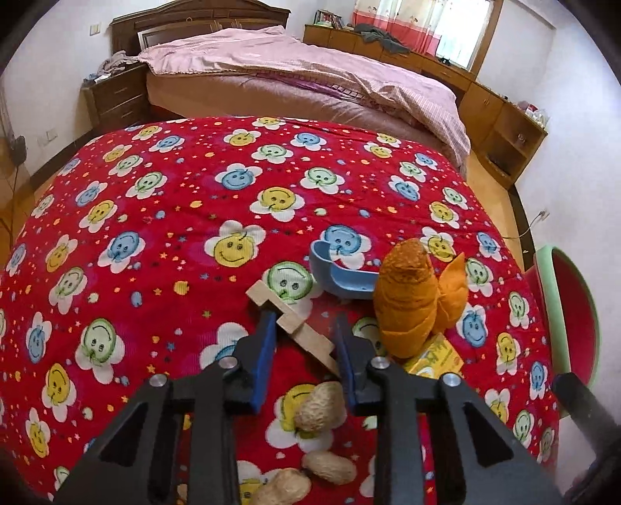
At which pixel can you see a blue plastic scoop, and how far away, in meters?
[342, 280], 0.129 meters

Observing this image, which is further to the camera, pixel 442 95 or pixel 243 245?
pixel 442 95

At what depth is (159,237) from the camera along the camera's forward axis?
0.466 feet

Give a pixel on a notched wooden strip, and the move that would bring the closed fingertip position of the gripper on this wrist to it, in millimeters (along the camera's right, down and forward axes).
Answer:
[291, 323], offset (-8, -2, -15)

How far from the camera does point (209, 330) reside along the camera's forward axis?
11.4cm

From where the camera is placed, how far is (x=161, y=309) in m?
0.114

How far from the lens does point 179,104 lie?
1.019 m

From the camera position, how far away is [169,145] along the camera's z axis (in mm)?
211

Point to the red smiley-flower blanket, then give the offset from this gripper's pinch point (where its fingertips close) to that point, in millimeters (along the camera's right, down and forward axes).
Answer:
(155,218), offset (-114, -64, 22)

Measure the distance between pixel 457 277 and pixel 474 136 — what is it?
2.990 m

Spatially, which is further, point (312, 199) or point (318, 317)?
point (312, 199)

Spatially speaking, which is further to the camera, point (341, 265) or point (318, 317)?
point (341, 265)

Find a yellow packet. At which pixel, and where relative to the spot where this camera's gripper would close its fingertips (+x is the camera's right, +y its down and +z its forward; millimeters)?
(437, 356), offset (70, 18, -24)

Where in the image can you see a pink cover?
(311, 66)

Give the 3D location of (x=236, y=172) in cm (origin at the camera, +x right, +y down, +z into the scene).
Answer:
(-6.1, -7.3, 19.2)

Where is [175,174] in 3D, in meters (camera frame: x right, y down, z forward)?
(-0.120, -0.074, 0.183)

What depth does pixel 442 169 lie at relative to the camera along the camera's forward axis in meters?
0.274

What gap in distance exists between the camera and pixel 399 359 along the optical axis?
0.115 m

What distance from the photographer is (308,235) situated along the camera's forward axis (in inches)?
6.40

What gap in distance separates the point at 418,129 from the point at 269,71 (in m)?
0.639

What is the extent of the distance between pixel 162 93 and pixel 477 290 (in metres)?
1.700

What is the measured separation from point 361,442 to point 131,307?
14.6 centimetres
